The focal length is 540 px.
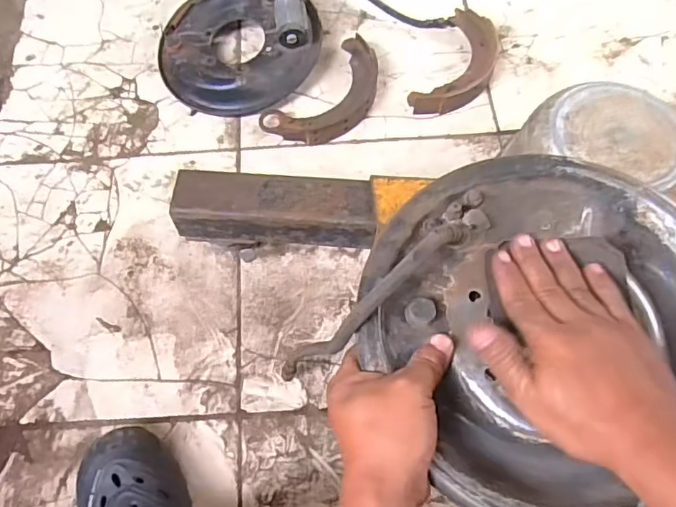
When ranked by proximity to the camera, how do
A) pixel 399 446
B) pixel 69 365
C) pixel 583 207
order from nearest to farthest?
pixel 399 446
pixel 583 207
pixel 69 365

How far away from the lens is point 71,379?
2.209ft

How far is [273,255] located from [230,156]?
0.607ft

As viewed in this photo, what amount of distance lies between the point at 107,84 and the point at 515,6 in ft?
2.308

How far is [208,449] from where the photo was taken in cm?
64.3

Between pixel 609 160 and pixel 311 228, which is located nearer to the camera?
pixel 311 228

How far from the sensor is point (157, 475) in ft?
1.926

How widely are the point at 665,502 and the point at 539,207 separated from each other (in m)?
0.215

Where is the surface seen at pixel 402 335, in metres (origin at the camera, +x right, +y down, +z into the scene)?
(0.046, 0.060, 0.398)

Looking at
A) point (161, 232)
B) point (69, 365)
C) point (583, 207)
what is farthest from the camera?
point (161, 232)

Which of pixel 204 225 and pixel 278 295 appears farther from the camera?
pixel 278 295

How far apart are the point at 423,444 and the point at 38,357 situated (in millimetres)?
565

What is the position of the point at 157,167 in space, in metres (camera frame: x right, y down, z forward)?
(-0.278, -0.132, 0.811)

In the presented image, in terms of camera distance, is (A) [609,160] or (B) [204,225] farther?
(A) [609,160]

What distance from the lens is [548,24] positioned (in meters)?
0.941

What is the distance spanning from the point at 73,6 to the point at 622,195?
36.69 inches

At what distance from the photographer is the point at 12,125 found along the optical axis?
0.825 metres

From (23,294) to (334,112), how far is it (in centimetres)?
52.0

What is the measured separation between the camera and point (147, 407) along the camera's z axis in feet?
2.175

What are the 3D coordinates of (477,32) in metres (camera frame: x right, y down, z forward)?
(0.225, -0.360, 0.899)

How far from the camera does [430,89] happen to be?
2.826ft

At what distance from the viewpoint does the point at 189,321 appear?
2.336 ft

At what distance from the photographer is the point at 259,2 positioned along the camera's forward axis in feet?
2.933
